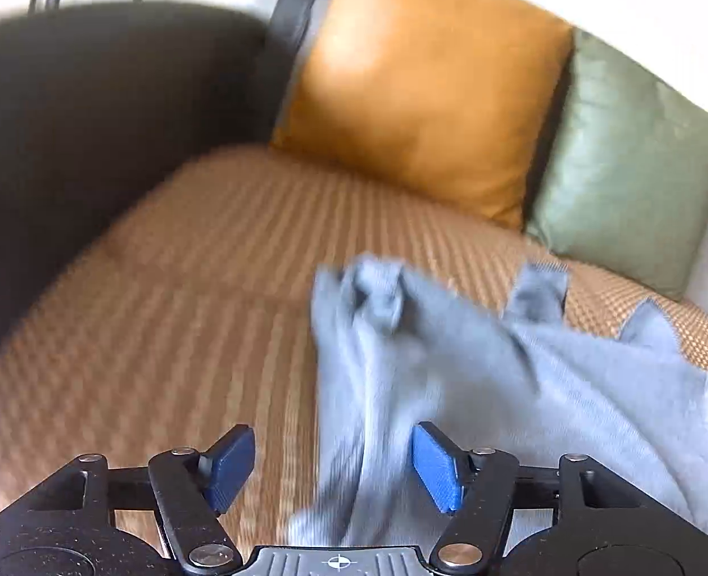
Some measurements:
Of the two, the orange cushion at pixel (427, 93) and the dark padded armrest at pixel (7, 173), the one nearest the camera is the dark padded armrest.
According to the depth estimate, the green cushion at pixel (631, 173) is 606mm from the camera.
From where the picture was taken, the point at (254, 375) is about 260mm away.
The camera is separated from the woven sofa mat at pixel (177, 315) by 284mm.
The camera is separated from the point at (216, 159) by 561mm.
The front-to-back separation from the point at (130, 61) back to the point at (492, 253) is 211mm.
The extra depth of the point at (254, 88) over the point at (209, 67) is 139mm.
